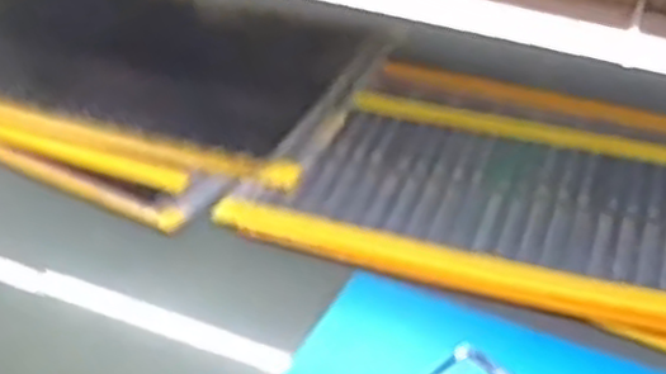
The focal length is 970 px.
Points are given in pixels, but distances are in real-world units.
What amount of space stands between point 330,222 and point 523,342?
24.4 centimetres

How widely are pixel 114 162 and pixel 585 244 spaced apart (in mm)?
544

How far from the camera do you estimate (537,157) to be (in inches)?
44.26

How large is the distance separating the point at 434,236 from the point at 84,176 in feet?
1.364

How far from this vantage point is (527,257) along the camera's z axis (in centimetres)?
99.3

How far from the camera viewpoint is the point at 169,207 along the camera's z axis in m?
1.055

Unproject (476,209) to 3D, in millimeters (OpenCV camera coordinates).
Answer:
(156, 25, 1043)

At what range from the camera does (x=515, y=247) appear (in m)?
0.998

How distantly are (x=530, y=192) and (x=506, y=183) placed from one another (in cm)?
3.1

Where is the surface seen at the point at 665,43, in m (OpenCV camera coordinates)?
(0.261, -0.112, 0.747)

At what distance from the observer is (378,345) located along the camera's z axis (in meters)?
0.920

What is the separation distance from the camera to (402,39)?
130.7 cm

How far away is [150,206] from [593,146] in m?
0.513

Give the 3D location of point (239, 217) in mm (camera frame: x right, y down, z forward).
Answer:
(-97, 33, 1026)

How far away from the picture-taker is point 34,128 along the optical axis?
119.9 cm

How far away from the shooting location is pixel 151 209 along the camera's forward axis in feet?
3.459

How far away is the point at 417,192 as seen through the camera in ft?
3.541
